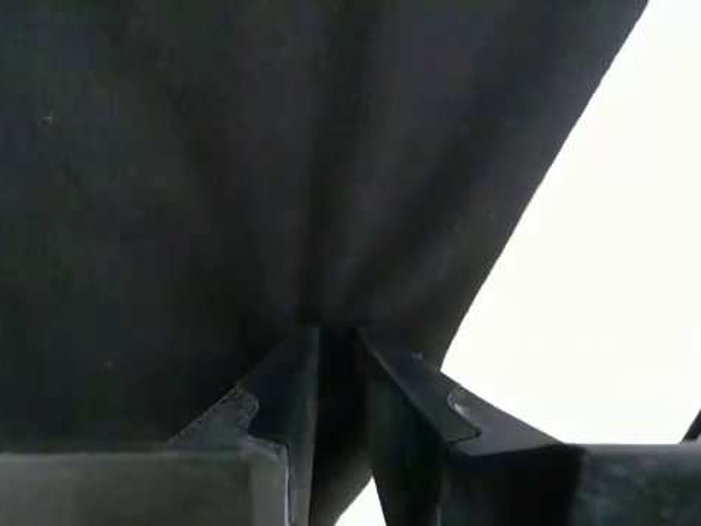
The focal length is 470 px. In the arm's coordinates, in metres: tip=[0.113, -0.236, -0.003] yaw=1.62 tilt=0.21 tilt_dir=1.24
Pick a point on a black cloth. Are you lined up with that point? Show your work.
Black cloth: at (320, 307)
Going straight down, the gripper lands at: (328, 346)
Gap right in the picture ≈ -0.002 m
Gap up in the picture ≈ 0.009 m
Picture right, in the arm's axes = (cos(yaw), sin(yaw)) = (cos(1.62), sin(1.62)) = (-0.049, 0.999)
Picture up, in the arm's axes = (-sin(yaw), cos(yaw)) = (-0.999, -0.049)
Move = gap right * picture right + gap up * picture up = -0.002 * (-0.049, 0.999) + 0.009 * (-0.999, -0.049) = (-0.009, -0.002) m
Target = tip + move = (0.113, -0.236) + (-0.009, -0.002) = (0.104, -0.238) m
Distance to move = sqrt((-0.009)^2 + (-0.002)^2) = 0.009 m
Lined up (within 0.02 m)? 0.009 < 0.02, so yes
